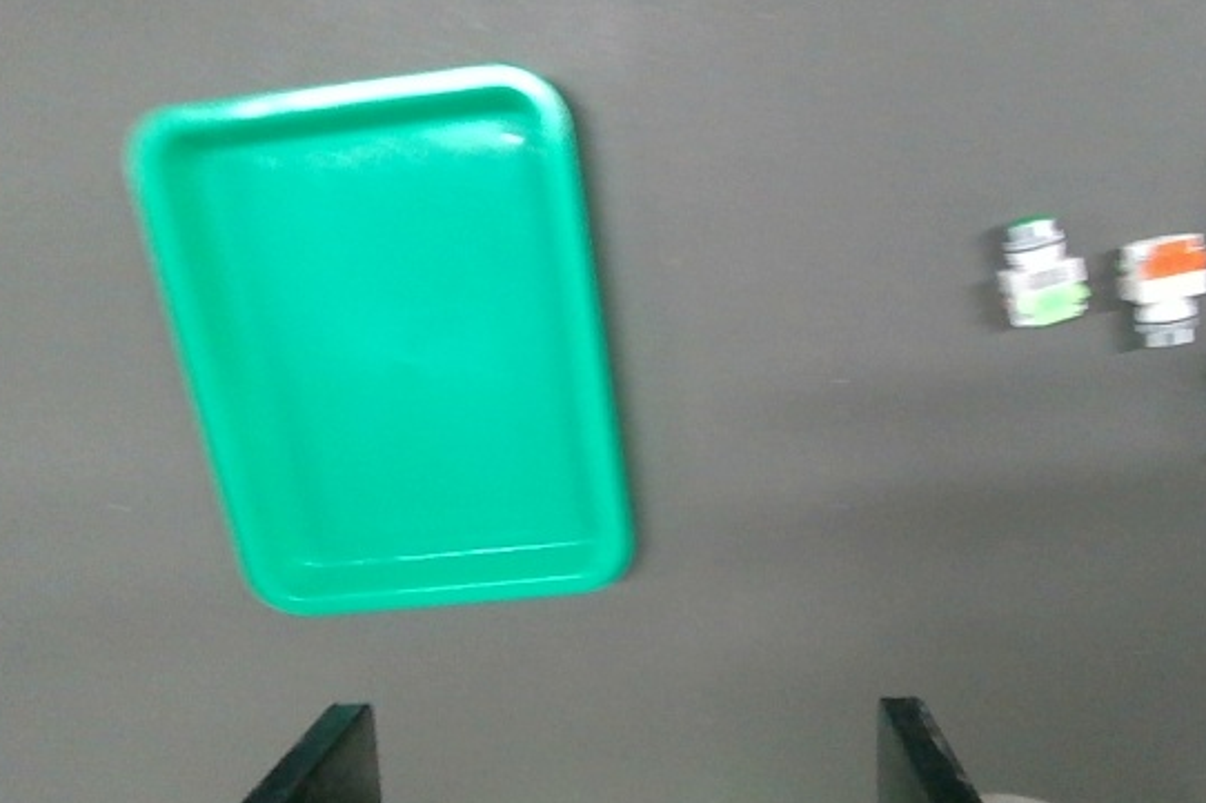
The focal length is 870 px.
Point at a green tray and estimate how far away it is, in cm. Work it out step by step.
Pixel: (370, 245)
Edges: (341, 85), (415, 603)
Size in the image = sqrt((415 - 341)**2 + (603 - 85)**2) = 523 px
True size ~ 33.3 cm
Distance = focal length * true size / size in the image = 870 * 33.3 / 523 = 55.4 cm
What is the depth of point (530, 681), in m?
0.633
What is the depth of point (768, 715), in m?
0.632
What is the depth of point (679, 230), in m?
0.534
